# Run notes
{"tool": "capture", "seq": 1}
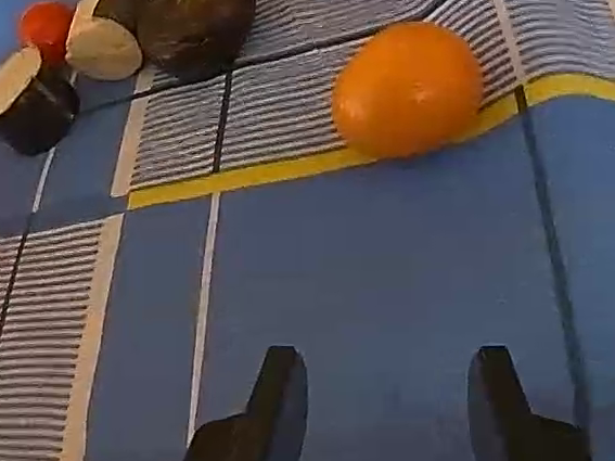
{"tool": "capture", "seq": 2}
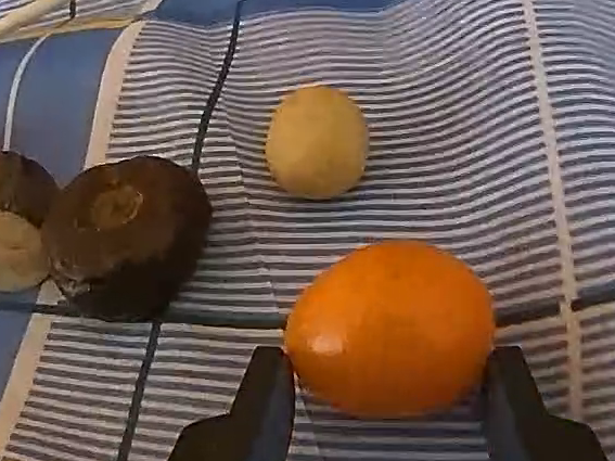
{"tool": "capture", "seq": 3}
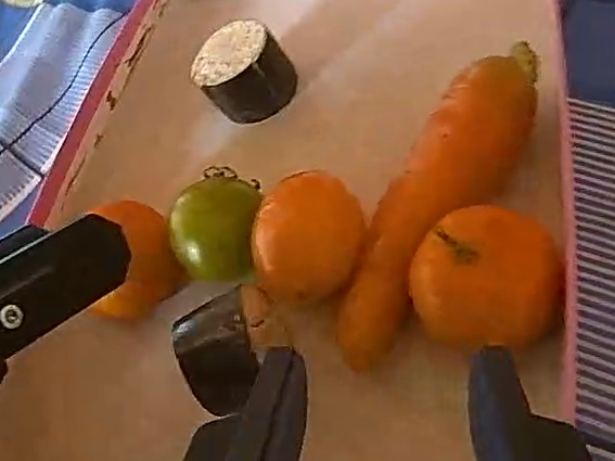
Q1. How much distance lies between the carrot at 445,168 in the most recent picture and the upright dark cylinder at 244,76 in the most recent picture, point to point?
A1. 0.093 metres or so.

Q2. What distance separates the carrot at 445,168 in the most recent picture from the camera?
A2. Estimated at 0.184 metres.

